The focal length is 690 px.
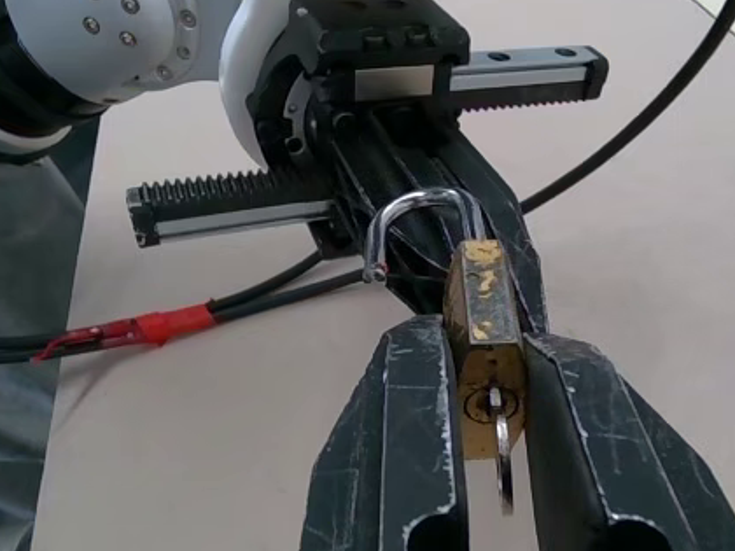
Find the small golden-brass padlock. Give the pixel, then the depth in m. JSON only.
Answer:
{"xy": [480, 338], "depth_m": 0.090}

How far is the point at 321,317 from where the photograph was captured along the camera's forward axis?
30.0 centimetres

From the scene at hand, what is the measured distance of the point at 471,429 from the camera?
9.6 centimetres

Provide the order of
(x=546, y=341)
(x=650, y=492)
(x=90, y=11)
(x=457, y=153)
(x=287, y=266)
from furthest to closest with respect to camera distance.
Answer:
(x=287, y=266)
(x=90, y=11)
(x=457, y=153)
(x=546, y=341)
(x=650, y=492)

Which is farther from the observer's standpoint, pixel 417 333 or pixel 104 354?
pixel 104 354

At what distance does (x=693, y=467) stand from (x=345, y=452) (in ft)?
0.112

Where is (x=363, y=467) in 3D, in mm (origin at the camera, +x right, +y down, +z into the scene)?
(0, 18, 66)

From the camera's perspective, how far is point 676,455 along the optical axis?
0.065m

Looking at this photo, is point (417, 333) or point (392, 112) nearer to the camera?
point (417, 333)

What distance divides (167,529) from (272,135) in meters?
0.144

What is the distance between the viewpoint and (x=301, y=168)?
181 mm

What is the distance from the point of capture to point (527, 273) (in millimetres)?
134

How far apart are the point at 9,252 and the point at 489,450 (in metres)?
0.735

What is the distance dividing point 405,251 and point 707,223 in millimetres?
214

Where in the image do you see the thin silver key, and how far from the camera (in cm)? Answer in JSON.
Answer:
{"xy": [501, 455], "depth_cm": 9.0}

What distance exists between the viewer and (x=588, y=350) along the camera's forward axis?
82 millimetres

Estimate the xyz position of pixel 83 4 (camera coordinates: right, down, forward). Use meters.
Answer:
(-0.088, -0.085, 0.231)

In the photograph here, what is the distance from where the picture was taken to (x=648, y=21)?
429mm

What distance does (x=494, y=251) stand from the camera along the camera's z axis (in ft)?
0.334
